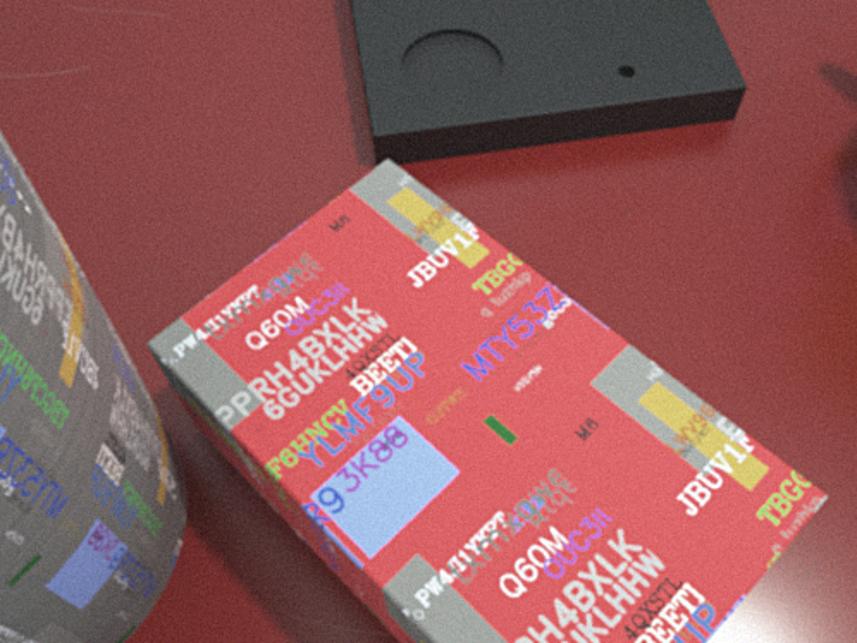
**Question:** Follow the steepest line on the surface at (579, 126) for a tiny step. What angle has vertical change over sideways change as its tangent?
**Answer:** Around 90°

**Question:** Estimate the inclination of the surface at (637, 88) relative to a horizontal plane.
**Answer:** Around 0°

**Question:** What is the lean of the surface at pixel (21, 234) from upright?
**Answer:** Around 1°

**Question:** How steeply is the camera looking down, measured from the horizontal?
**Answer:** Around 59°

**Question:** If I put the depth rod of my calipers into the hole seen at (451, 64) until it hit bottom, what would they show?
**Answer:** Around 3 mm

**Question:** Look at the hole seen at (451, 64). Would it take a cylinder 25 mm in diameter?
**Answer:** Yes

